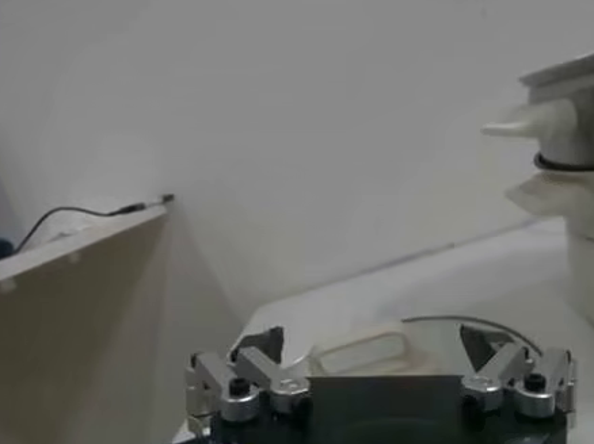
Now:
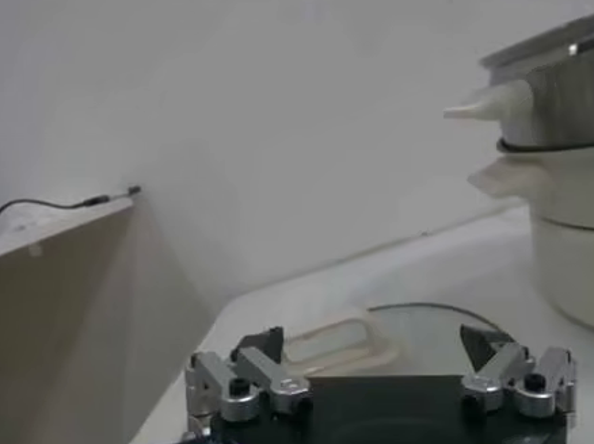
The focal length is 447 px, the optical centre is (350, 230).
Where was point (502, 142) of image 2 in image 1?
[540, 159]
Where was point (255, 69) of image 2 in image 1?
[287, 81]
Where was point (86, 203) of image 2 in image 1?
[122, 211]
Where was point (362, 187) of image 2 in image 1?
[391, 197]
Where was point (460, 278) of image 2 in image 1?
[492, 290]
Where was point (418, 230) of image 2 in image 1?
[446, 240]
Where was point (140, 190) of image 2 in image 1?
[173, 198]
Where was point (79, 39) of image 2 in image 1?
[119, 54]
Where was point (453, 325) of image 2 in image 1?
hidden
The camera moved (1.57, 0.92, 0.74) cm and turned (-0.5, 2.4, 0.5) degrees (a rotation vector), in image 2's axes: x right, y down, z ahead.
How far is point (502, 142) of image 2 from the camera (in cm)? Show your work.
In image 1: (540, 159)
Lens distortion: small
Corrected for the turn = (540, 159) rotated by (0.5, -2.4, -0.5) degrees = (518, 155)
Parallax in x = 518 − 502 = 16 px
Pixels from centre = 518 − 350 = 168 px
Depth = (focal length × move right − pixels from centre × move ahead) ÷ parallax = (447 × 1.57 − 168 × 0.74) ÷ 16 = (701.79 − 124.32) ÷ 16 = 577.47 ÷ 16 = 36.1 cm
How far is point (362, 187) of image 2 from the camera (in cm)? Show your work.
In image 1: (391, 197)
Lens distortion: small
Corrected for the turn = (391, 197) rotated by (0.5, -2.4, -0.5) degrees = (372, 193)
Parallax in x = 372 − 362 = 10 px
Pixels from centre = 372 − 350 = 22 px
Depth = (focal length × move right − pixels from centre × move ahead) ÷ parallax = (447 × 1.57 − 22 × 0.74) ÷ 10 = (701.79 − 16.28) ÷ 10 = 685.51 ÷ 10 = 68.6 cm
